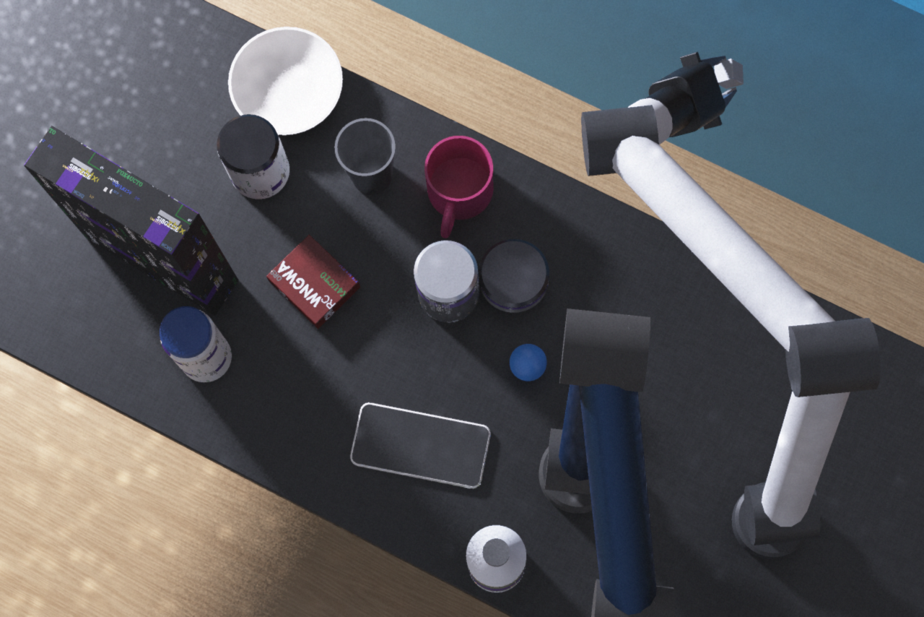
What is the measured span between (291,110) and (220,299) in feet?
0.85

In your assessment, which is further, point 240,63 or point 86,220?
point 240,63

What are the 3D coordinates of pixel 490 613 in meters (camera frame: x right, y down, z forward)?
(0.043, 0.461, 2.628)

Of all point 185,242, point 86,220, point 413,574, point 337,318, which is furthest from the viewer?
point 413,574

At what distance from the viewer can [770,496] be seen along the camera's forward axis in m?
1.87

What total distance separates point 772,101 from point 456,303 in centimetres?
68.3

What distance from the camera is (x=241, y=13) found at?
2.87 meters

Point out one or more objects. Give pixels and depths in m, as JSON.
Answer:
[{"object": "bottle", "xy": [496, 558], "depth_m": 1.900}, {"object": "bowl", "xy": [286, 79], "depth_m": 2.178}]

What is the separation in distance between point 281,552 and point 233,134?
0.84 m

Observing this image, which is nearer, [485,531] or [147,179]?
[485,531]

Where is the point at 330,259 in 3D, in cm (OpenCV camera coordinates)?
(-15.8, -6.0, 209.7)

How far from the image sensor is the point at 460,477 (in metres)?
2.05

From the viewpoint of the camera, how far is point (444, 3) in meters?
2.72

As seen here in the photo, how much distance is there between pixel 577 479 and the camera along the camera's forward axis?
192.5cm

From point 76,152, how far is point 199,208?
299 mm

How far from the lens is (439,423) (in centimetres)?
206.8

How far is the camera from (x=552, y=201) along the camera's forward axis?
84.13 inches

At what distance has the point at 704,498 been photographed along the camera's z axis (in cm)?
204.8
